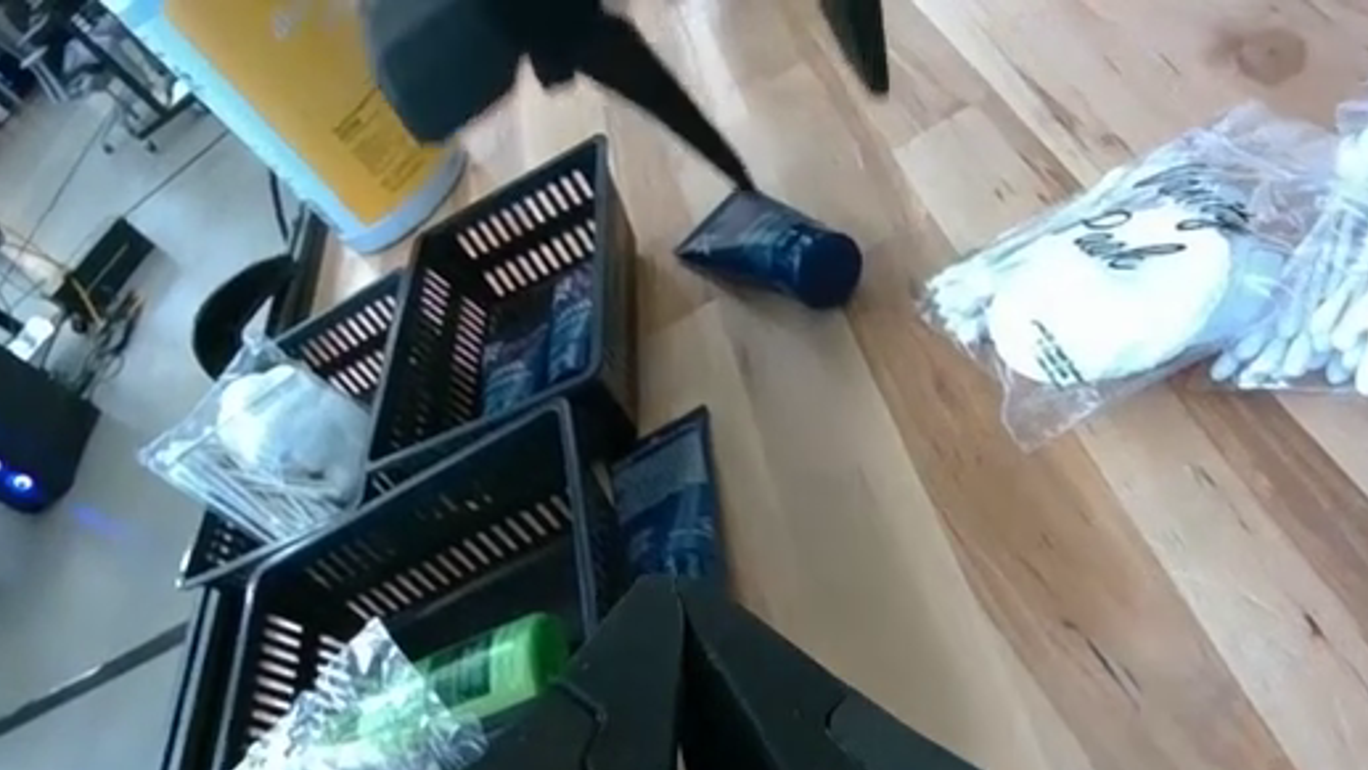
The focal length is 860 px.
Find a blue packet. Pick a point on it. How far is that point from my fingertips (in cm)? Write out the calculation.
Where the fingertips would meet: pixel (678, 634), depth ≈ 11.0 cm
Blue packet: pixel (760, 242), depth ≈ 33.0 cm
Forward = object depth - fingertip depth = 33.0 - 11.0 = 22.0 cm
Right of the fingertips ≈ 5.2 cm
Down from the fingertips ≈ -11.2 cm
Total distance = sqrt(forward^2 + right^2 + down^2) = sqrt(22.0^2 + 5.2^2 + (-11.2)^2) = 25.2 cm
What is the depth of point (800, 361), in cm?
32.0
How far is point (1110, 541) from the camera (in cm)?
22.5
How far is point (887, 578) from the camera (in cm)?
25.5
